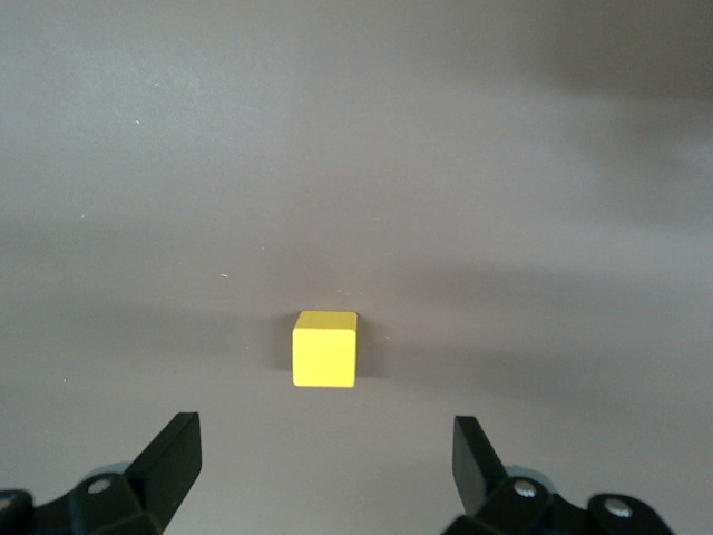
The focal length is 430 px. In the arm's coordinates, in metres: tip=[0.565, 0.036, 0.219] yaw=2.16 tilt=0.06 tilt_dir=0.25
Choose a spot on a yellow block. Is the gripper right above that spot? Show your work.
Yellow block: at (323, 333)
Where the gripper would land: (349, 293)
Offset right in the picture: about -0.019 m
Offset up in the picture: about -0.021 m
Picture right, in the arm's axes = (cos(yaw), sin(yaw)) = (cos(2.16), sin(2.16)) = (-0.556, 0.831)
Picture up, in the arm's axes = (-sin(yaw), cos(yaw)) = (-0.831, -0.556)
Move = offset right * picture right + offset up * picture up = -0.019 * (-0.556, 0.831) + (-0.021) * (-0.831, -0.556) = (0.028, -0.004) m
Target = tip + move = (0.565, 0.036) + (0.028, -0.004) = (0.593, 0.032) m
Length of the move = sqrt(0.028^2 + (-0.004)^2) = 0.028 m
Lined up (within 0.02 m)? 0.028 >= 0.02, so no
